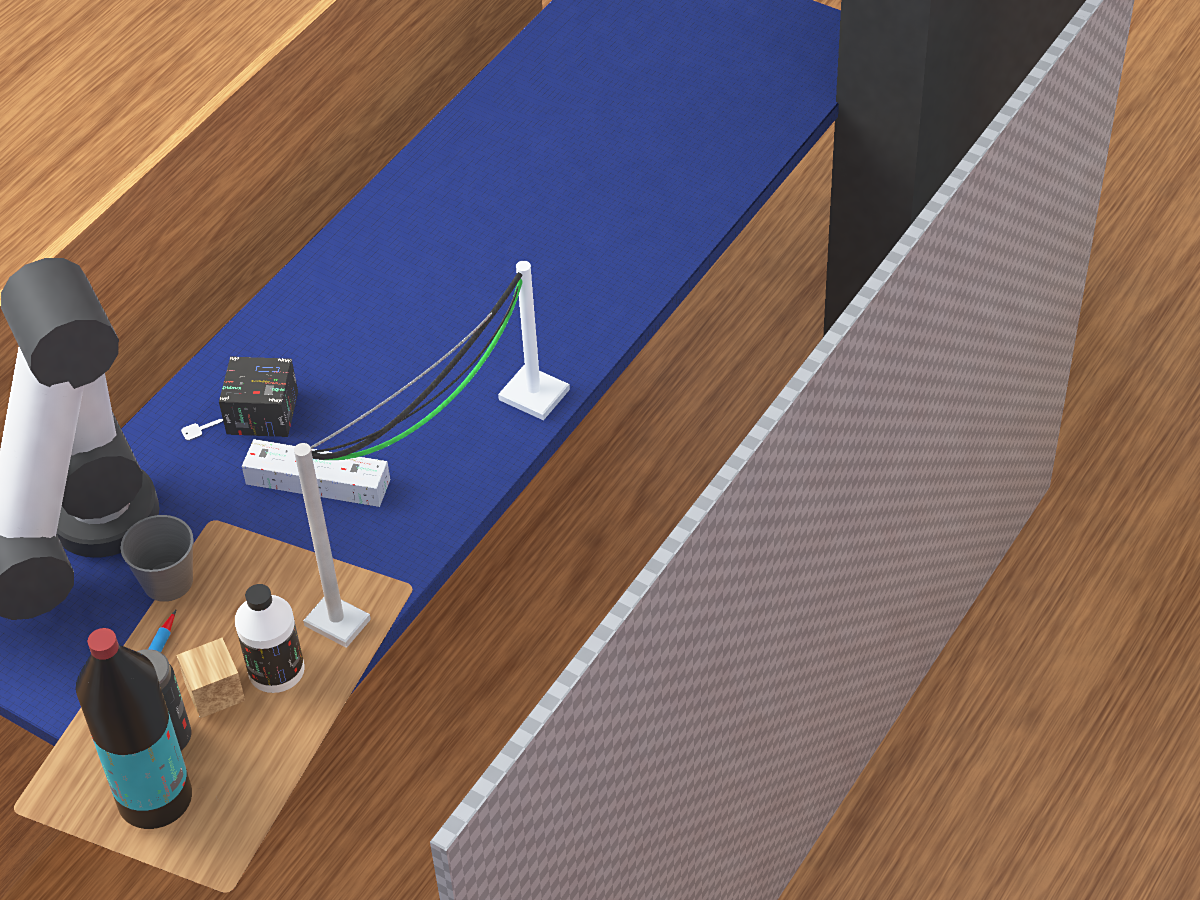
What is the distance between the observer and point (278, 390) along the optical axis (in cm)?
303.0

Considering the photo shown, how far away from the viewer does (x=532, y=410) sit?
10.049ft

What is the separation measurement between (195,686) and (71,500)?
302mm

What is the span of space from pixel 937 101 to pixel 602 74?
509 mm

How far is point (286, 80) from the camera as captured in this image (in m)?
3.417

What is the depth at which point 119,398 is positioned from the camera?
337.2cm

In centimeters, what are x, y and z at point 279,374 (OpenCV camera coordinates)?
(-42.2, -10.0, 304.9)

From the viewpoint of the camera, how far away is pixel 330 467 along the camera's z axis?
2.977 metres

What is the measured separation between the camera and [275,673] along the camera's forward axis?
2.766m

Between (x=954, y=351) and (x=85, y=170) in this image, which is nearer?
(x=954, y=351)

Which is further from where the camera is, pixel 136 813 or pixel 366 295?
pixel 366 295

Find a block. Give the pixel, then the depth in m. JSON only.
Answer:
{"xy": [211, 677], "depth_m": 2.742}

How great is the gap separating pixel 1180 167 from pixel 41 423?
269.8 cm

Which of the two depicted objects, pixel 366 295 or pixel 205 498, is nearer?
pixel 205 498

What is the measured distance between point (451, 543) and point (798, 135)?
896mm

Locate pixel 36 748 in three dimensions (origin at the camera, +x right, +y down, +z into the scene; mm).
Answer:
(-866, 458, 3553)

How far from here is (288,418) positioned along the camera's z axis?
3.062 metres

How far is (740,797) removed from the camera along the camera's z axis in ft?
10.416
